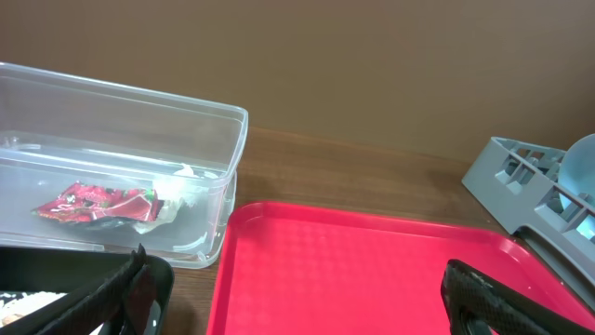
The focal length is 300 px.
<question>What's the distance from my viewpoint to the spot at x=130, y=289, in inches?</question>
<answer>3.3</answer>
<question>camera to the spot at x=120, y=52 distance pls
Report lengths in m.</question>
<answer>0.521</answer>
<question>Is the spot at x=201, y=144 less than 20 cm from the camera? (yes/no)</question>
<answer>no</answer>
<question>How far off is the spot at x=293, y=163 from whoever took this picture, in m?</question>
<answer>0.512</answer>
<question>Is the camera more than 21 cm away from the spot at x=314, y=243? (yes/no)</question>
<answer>yes</answer>
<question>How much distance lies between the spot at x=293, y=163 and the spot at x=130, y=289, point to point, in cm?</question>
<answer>43.3</answer>
